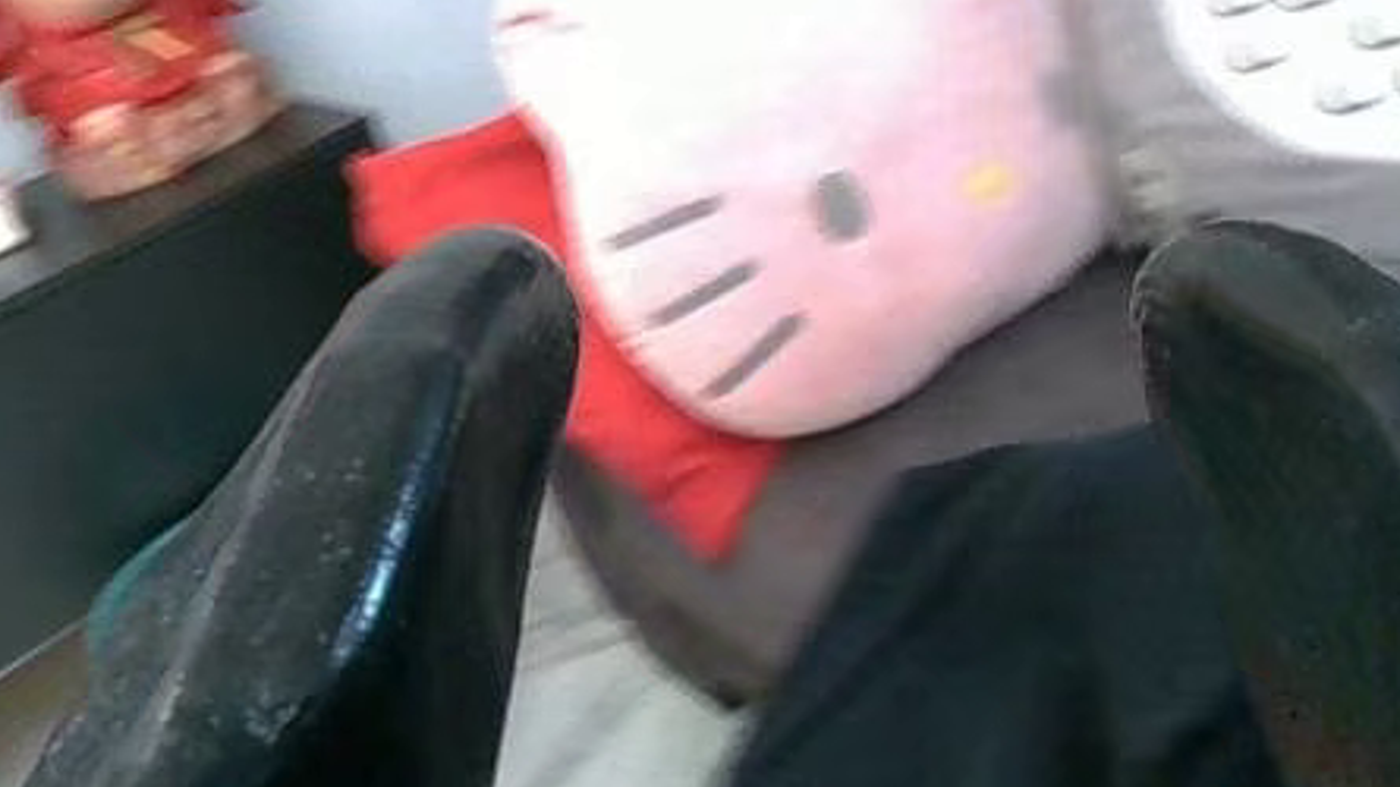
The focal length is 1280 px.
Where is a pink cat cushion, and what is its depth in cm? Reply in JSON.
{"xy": [825, 171], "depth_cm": 74.6}
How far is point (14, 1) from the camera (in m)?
1.275
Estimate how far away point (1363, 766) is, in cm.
7.2
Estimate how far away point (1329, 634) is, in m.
0.076
